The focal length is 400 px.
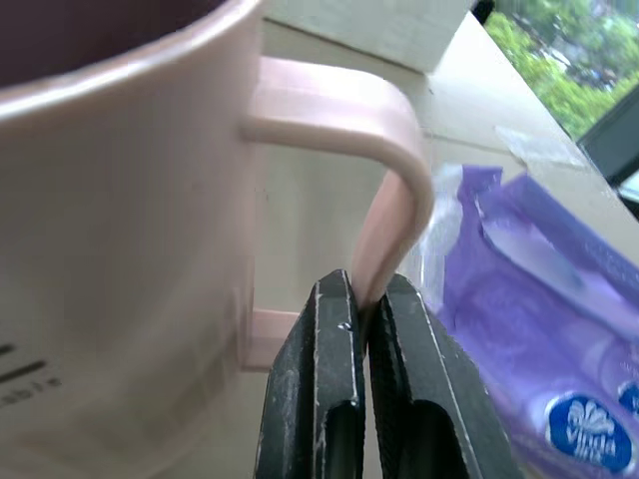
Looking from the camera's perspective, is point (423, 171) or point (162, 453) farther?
point (162, 453)

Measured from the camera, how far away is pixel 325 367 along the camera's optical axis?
6.2 cm

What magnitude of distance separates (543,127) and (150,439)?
421 millimetres

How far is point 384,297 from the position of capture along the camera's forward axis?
76 millimetres

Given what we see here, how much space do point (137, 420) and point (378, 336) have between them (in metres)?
0.054

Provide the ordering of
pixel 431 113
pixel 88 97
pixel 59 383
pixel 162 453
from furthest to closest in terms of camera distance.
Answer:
pixel 431 113
pixel 162 453
pixel 59 383
pixel 88 97

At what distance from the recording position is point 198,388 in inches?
3.50

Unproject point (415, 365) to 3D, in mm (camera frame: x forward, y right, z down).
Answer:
(63, 16, 20)

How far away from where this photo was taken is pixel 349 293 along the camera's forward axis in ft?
0.251

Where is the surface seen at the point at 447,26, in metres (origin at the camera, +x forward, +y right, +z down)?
(0.320, 0.110, -0.175)

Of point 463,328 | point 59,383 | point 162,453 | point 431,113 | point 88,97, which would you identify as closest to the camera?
point 88,97

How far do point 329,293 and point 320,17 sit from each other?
29.3 cm

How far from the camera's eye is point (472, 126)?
321mm

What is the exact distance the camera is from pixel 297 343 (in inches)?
2.65

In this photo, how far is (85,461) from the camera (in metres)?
0.087

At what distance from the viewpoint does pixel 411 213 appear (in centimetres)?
6.2

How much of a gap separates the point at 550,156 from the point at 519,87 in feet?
0.431

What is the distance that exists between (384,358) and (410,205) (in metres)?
0.027

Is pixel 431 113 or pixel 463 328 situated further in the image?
pixel 431 113

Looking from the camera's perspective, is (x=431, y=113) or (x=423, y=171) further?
(x=431, y=113)

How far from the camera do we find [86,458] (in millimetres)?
84

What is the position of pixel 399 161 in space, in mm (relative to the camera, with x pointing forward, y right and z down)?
(57, 12, -11)
